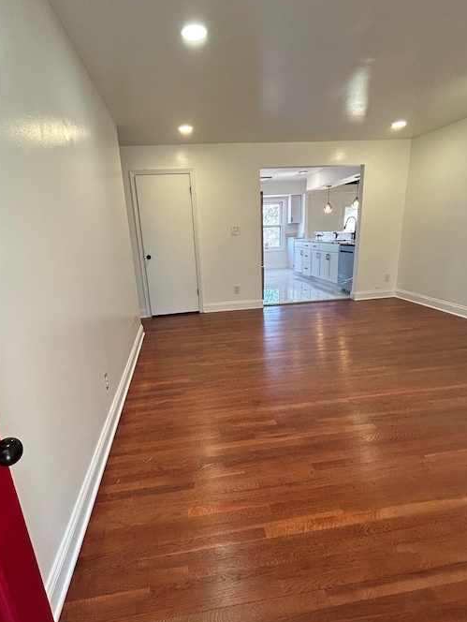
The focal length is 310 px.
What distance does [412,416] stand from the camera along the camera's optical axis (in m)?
2.20

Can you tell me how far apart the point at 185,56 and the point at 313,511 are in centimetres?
302

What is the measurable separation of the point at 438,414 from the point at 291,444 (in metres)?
1.12

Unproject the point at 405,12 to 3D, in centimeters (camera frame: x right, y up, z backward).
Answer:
(103, 179, -207)

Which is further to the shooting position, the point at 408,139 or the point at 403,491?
the point at 408,139

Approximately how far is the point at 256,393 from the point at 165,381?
0.87 m

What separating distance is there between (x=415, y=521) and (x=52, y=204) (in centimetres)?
223

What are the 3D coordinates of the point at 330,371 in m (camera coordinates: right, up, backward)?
(0.89, -0.58, -2.91)

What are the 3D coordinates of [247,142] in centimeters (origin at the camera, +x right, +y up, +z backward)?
(19, 245, -479)

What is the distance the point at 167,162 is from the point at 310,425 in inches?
163

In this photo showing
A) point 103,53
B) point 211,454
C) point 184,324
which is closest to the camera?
point 211,454

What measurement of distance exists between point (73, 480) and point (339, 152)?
5.43 metres

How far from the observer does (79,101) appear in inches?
82.2

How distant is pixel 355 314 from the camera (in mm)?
4721

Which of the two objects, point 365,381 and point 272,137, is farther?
point 272,137

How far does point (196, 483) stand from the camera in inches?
63.9

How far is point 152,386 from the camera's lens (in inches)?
107

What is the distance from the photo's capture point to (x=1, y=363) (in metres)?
0.89

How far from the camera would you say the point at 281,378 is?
278cm

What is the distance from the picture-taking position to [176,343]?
3.81m

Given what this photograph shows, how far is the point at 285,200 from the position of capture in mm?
10068

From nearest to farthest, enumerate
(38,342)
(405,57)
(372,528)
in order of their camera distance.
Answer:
(38,342), (372,528), (405,57)

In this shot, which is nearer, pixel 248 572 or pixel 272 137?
pixel 248 572
